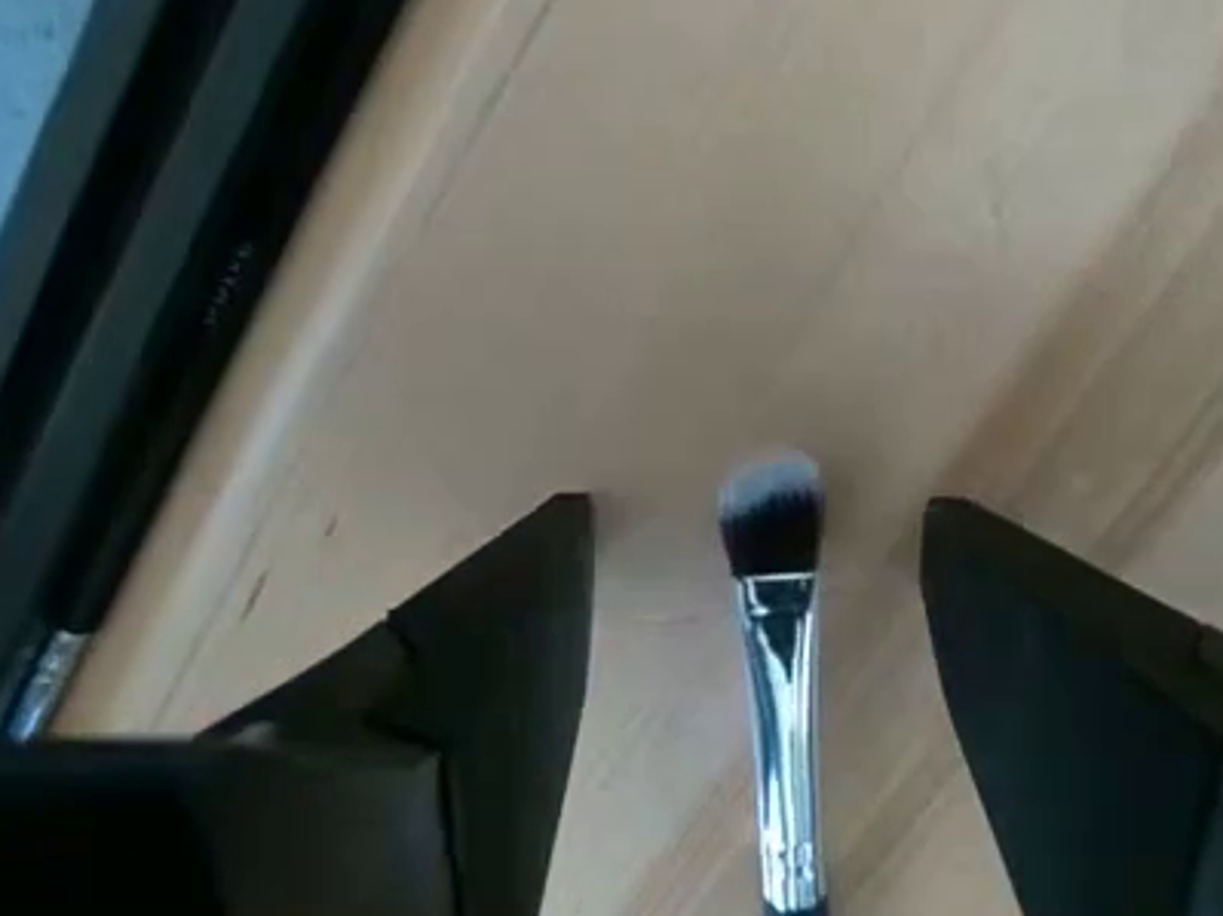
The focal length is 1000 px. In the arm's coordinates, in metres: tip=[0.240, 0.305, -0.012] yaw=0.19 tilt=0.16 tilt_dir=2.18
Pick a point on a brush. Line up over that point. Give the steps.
Brush: pixel (770, 638)
Where the gripper would land: (772, 538)
Gap right in the picture ≈ 0.000 m
Gap up in the picture ≈ -0.012 m
Picture right, in the arm's axes = (cos(yaw), sin(yaw)) = (cos(0.19), sin(0.19)) = (0.982, 0.189)
Picture up, in the arm's axes = (-sin(yaw), cos(yaw)) = (-0.189, 0.982)
Move = gap right · picture right + gap up · picture up = 0.000 · (0.982, 0.189) + (-0.012) · (-0.189, 0.982) = (0.002, -0.012) m
Goal = tip + move = (0.240, 0.305) + (0.002, -0.012) = (0.242, 0.293) m
Distance to move = √(0.002² + (-0.012)²) = 0.012 m
Lined up before the move (within 0.02 m)? 0.012 < 0.02, so yes
